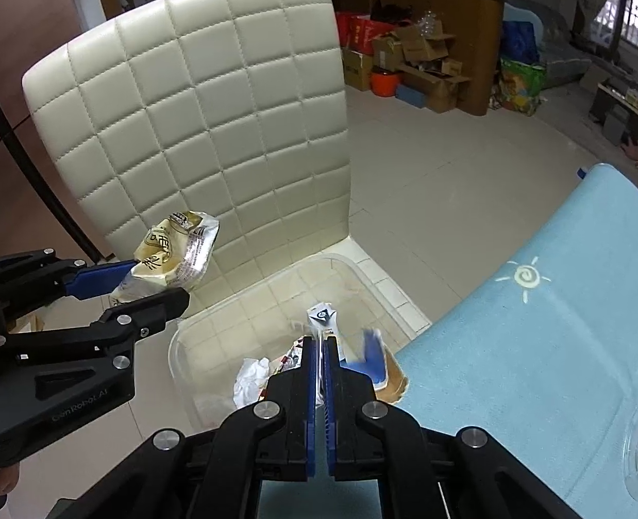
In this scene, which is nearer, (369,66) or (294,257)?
(294,257)

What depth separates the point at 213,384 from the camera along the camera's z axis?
464 millimetres

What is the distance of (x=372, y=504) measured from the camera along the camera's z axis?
0.439ft

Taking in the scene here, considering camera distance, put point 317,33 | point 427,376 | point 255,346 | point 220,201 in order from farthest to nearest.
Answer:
point 255,346
point 220,201
point 317,33
point 427,376

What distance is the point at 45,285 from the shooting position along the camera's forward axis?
0.409ft

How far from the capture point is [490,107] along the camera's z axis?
6.199 ft

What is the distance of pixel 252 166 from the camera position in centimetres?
42.2

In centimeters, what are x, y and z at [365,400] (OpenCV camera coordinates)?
(1.4, 4.1, 8.5)

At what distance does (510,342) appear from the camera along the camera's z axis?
182 mm

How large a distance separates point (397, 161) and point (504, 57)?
137.9cm

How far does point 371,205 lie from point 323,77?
100.6cm

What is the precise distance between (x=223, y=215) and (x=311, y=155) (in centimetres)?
15.6

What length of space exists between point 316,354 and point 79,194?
1.176 ft

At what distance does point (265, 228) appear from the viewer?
0.514 meters

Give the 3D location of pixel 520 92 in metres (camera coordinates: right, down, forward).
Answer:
(1.446, -1.219, 1.722)

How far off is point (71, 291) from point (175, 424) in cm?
92.4

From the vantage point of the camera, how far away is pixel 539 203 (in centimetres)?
129.4

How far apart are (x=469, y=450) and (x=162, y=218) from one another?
0.429m

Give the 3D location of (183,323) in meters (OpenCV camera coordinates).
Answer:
(-0.257, 0.119, 0.556)

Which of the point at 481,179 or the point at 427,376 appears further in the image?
the point at 481,179

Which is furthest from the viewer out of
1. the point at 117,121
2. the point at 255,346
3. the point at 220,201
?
the point at 255,346

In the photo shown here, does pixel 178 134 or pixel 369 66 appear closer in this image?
pixel 178 134

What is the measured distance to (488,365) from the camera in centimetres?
17.5
